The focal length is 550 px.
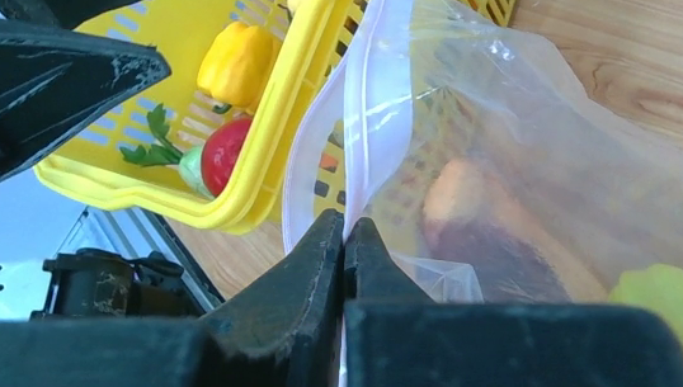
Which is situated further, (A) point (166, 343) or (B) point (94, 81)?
(B) point (94, 81)

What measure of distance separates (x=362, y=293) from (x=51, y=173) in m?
0.341

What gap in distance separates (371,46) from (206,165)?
1.080ft

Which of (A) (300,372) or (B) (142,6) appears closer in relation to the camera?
(A) (300,372)

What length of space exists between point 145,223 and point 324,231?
647 millimetres

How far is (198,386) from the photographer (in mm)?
39

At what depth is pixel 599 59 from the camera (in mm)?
418

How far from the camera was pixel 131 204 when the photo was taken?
30.1 centimetres

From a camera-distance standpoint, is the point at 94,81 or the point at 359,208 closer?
the point at 359,208

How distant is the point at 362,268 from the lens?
0.103m

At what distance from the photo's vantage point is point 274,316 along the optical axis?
8.1 cm

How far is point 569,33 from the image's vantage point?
441mm

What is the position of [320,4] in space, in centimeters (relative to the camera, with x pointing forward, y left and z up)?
(26.1, 1.0, 9.2)

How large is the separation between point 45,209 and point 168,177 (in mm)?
382

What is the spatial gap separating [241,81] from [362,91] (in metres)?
0.372

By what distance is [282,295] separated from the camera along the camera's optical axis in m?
0.091

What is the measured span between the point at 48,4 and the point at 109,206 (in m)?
0.112

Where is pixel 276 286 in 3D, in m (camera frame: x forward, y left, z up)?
(0.095, 0.011, -0.016)

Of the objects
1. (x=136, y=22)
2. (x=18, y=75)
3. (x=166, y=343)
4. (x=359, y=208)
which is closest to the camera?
(x=166, y=343)

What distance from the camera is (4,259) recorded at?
0.793 m

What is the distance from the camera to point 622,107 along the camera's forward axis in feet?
1.297

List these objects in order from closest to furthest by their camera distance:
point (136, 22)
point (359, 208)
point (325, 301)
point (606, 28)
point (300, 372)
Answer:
point (300, 372), point (325, 301), point (359, 208), point (606, 28), point (136, 22)

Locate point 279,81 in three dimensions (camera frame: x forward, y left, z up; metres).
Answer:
(0.257, 0.029, 0.053)
